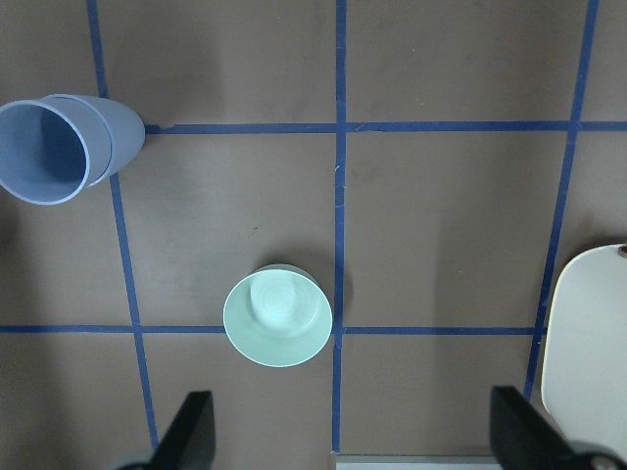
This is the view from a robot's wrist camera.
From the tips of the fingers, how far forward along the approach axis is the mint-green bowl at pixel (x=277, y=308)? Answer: 0.370 m
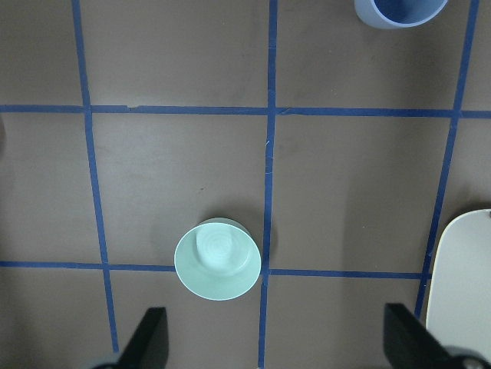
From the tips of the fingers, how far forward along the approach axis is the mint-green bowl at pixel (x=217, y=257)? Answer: 0.362 m
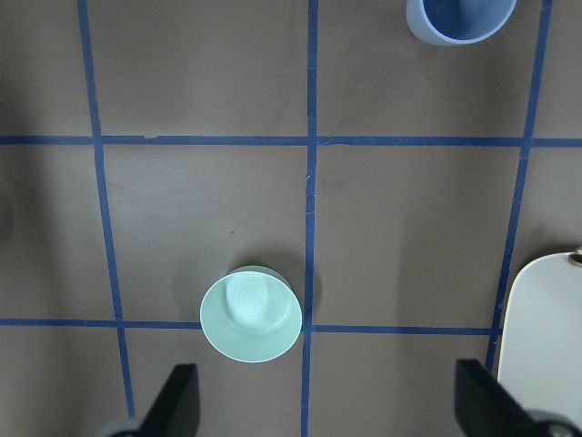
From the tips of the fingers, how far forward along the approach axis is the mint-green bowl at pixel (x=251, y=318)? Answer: 0.367 m
